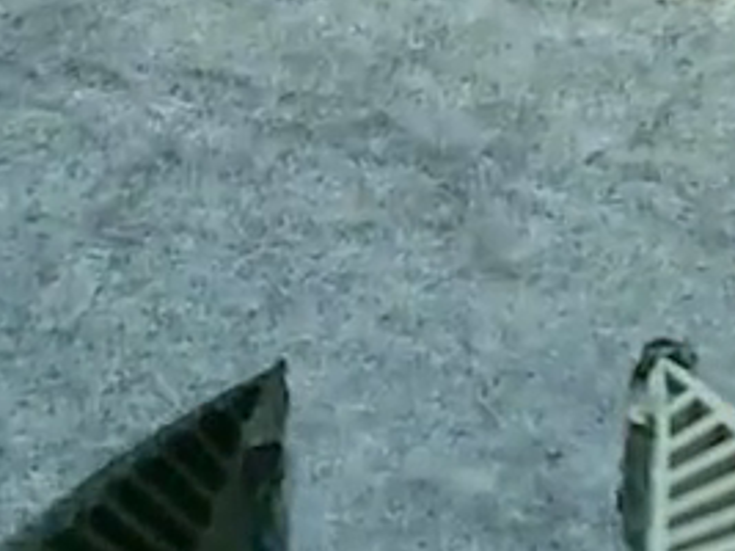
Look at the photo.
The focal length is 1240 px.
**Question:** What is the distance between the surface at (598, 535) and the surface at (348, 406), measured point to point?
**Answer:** 43 millimeters.

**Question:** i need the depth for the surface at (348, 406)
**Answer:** 197 millimeters.

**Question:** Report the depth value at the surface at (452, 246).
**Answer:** 203 millimeters.

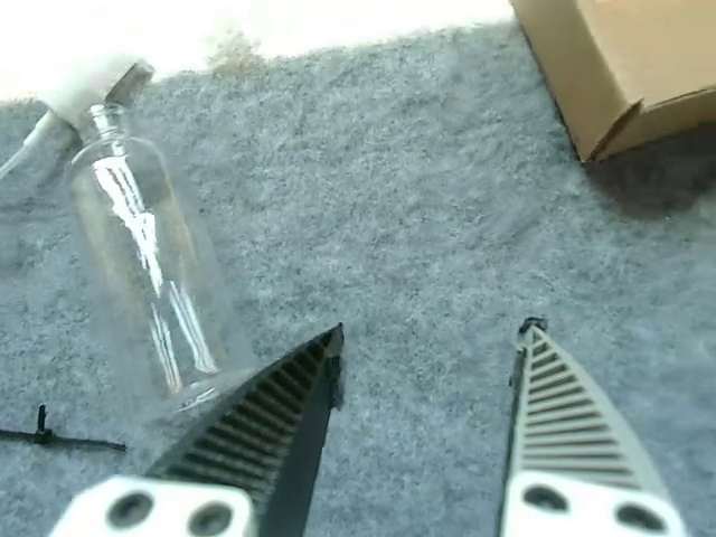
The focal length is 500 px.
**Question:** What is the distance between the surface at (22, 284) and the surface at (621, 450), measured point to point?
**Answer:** 218 millimeters.

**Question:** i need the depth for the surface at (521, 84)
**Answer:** 189 millimeters.

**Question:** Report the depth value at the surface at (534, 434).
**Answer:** 91 millimeters.

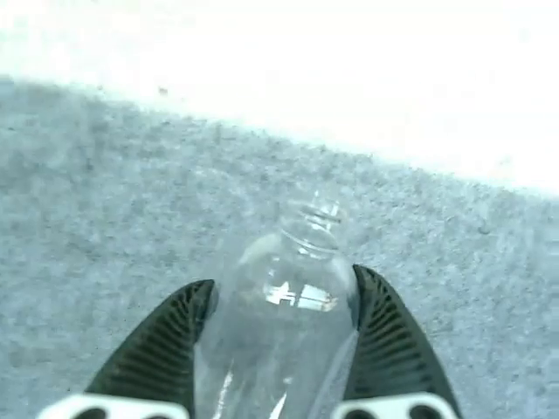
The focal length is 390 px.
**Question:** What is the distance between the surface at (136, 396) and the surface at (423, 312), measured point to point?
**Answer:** 136 millimeters.

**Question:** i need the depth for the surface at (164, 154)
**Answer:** 149 millimeters.

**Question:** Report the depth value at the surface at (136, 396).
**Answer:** 77 millimeters.

